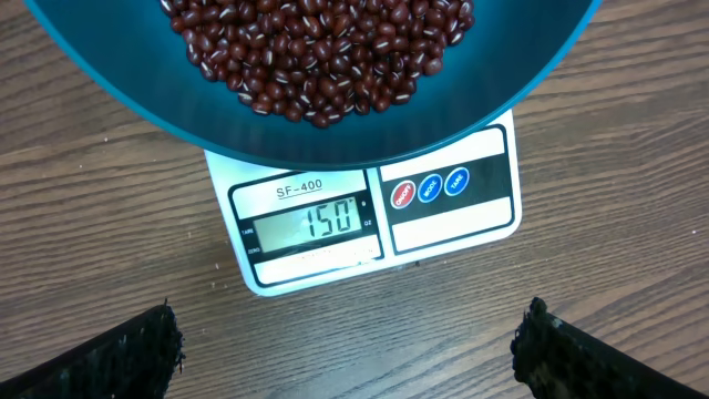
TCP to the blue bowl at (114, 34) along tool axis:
1.9 inches
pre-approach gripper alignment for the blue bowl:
2.9 inches to the left, 2.7 inches up
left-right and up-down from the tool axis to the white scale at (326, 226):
0.6 inches to the left, 0.8 inches down
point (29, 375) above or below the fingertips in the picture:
below
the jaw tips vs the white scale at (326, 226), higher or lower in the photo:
lower
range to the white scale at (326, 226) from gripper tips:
3.6 inches
